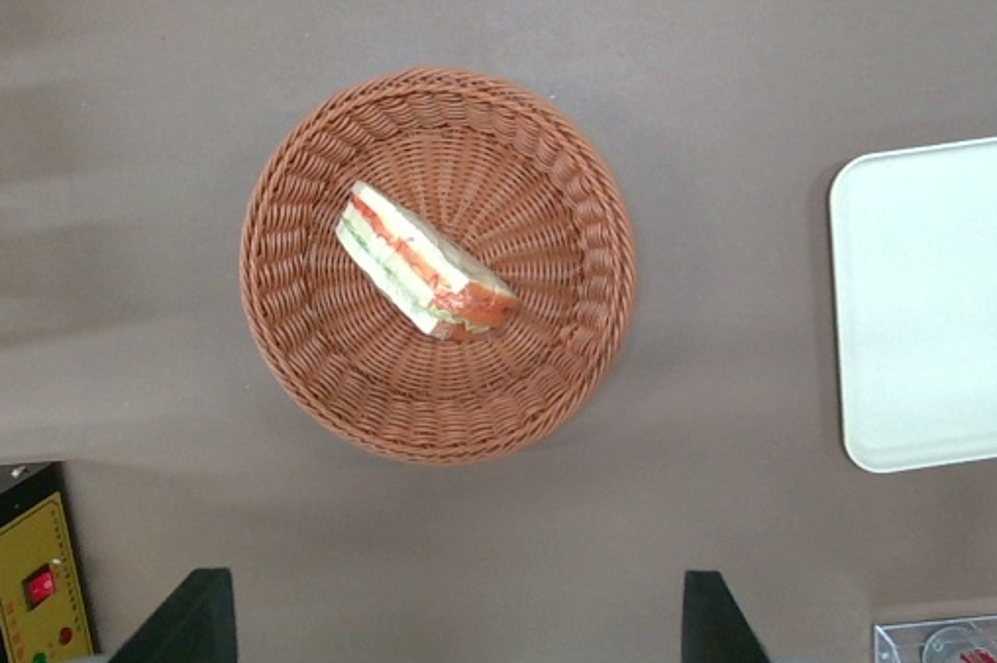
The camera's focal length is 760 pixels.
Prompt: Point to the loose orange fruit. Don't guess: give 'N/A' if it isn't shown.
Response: N/A

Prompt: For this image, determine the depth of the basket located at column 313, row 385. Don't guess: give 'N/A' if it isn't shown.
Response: 0.592 m

